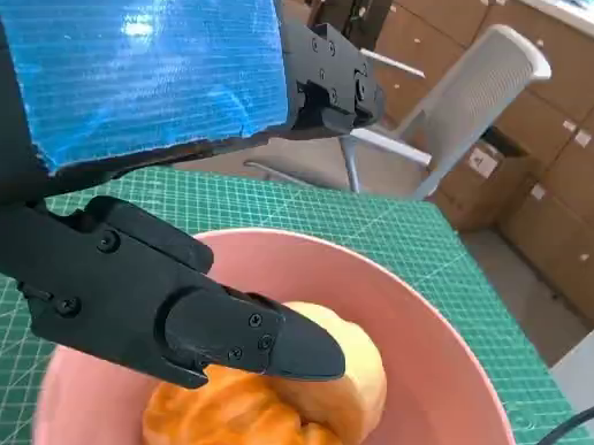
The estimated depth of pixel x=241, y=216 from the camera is 412 mm.
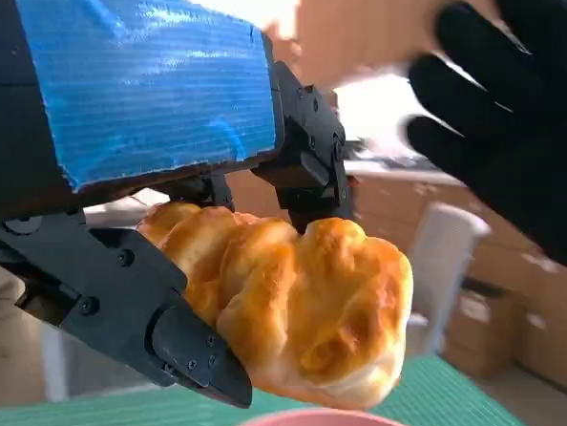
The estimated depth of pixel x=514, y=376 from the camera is 1703 mm.
